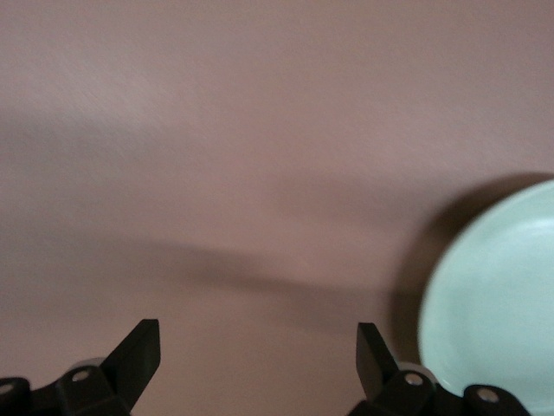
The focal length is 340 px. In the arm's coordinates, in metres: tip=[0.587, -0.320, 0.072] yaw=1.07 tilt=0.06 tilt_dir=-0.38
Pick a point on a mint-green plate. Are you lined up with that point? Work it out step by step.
Mint-green plate: at (487, 315)
Spot straight below the gripper: (264, 284)
Gap right in the picture ≈ 0.156 m
Gap up in the picture ≈ -0.023 m
Picture right, in the arm's axes = (cos(yaw), sin(yaw)) = (cos(1.07), sin(1.07)) = (0.480, 0.877)
Picture up, in the arm's axes = (-sin(yaw), cos(yaw)) = (-0.877, 0.480)
Move = gap right × picture right + gap up × picture up = 0.156 × (0.480, 0.877) + (-0.023) × (-0.877, 0.480) = (0.095, 0.126) m
Goal = tip + move = (0.587, -0.320) + (0.095, 0.126) = (0.682, -0.194) m
Distance to move = √(0.095² + 0.126²) = 0.158 m
Lined up (within 0.02 m)? 0.158 ≥ 0.02, so no
